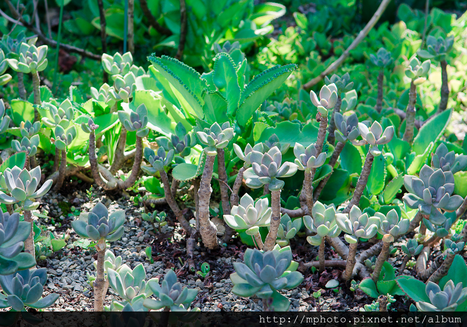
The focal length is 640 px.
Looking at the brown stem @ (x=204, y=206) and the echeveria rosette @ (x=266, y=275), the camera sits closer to the echeveria rosette.
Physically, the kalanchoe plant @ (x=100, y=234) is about one hundred fifty-one millimetres in length.
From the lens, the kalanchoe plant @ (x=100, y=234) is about eight hundred eighty-six millimetres away.
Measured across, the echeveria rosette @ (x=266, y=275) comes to ninety-seven millimetres.
